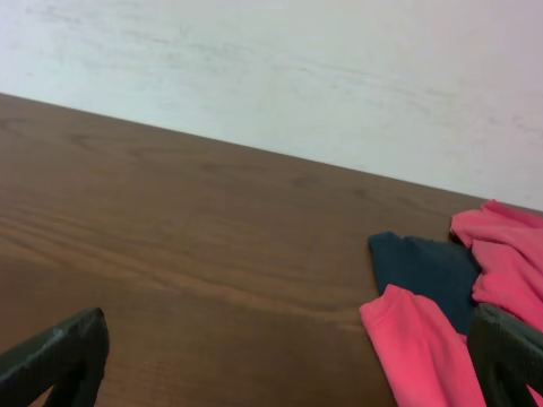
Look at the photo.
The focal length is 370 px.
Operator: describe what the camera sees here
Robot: A brown wood-grain surface against a white wall, with pinkish-red and dark navy cloth on the right and black gripper fingers at the lower corners.
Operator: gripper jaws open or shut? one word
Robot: Open
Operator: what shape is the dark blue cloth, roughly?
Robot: roughly rectangular
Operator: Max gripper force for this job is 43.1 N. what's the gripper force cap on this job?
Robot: The gripper force is capped at 43.1 N.
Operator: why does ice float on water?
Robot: Ice is less dense than liquid water because its molecules spread out as it freezes.
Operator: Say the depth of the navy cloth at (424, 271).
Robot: Approx. 38.0 cm.
